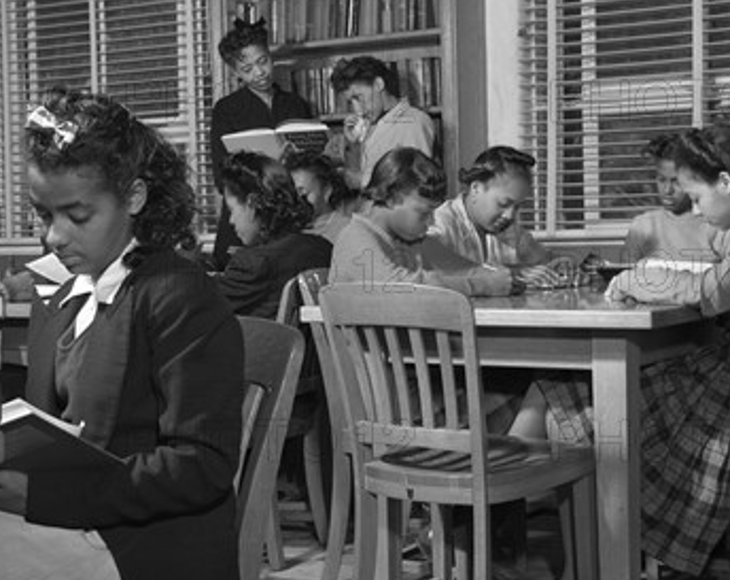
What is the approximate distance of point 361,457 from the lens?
359 cm

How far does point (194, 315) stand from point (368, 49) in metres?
5.21

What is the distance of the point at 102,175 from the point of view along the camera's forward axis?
2.01 m

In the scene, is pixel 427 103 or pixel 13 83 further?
pixel 13 83

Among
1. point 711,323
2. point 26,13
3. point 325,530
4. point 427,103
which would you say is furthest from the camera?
point 26,13

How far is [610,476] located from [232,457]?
6.14 feet

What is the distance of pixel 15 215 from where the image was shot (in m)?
8.42

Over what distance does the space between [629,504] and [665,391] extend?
1.23 ft

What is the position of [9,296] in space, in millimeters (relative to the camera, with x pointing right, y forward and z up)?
(-1239, 5393, -22)

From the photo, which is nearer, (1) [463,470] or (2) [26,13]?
(1) [463,470]

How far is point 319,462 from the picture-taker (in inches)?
185

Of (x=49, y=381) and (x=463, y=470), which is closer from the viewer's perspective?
(x=49, y=381)

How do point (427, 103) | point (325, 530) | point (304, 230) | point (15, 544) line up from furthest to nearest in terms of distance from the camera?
point (427, 103)
point (304, 230)
point (325, 530)
point (15, 544)

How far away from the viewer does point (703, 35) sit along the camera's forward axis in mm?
6226

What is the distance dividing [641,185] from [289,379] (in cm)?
457

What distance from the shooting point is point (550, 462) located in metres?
3.50

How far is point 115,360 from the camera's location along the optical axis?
1.92 m

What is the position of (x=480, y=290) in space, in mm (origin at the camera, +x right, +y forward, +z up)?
(319, 4299, 0)

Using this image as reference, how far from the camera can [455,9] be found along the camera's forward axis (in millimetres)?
6471

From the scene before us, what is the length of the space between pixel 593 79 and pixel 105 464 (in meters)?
5.04

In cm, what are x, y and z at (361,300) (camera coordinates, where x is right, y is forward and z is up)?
(-1, 340, -2)

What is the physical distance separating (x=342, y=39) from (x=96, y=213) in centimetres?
494

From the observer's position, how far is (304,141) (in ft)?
20.8
